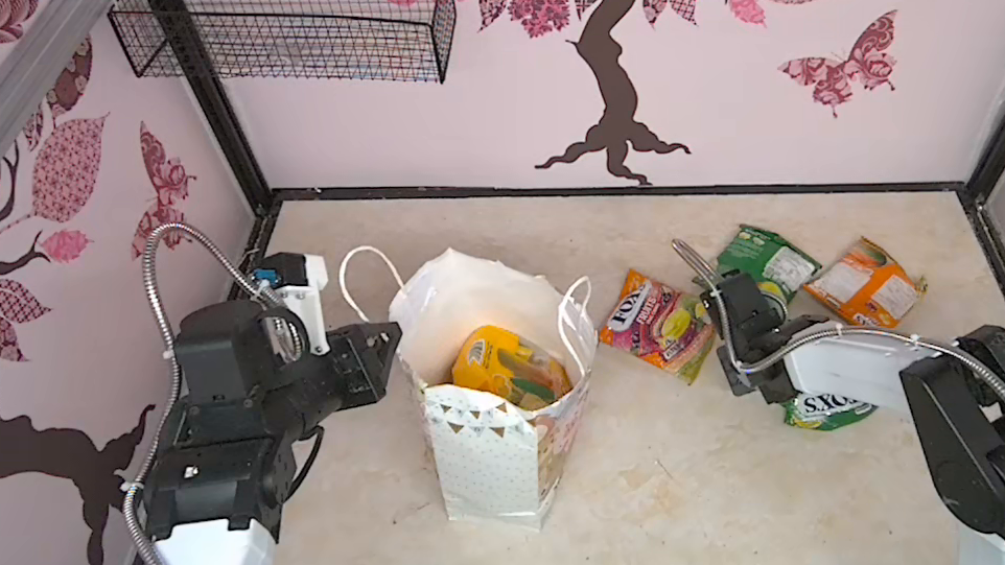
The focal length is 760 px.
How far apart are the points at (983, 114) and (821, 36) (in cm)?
32.8
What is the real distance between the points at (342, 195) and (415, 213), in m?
0.135
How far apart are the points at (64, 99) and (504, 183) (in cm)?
62.8
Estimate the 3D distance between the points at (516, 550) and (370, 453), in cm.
22.3
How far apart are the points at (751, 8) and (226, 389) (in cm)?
83.3
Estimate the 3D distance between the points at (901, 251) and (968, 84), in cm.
28.1
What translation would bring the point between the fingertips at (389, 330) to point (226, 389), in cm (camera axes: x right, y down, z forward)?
-5.8, 2.2, -21.4
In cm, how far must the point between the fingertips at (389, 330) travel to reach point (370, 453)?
27.1
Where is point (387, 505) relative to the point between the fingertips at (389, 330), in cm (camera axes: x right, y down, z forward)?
-4.4, 22.3, 15.6
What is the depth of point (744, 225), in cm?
117.5
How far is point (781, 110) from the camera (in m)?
1.183
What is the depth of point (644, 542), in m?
0.875
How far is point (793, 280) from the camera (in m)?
1.091
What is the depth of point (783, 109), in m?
1.175
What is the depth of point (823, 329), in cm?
72.1
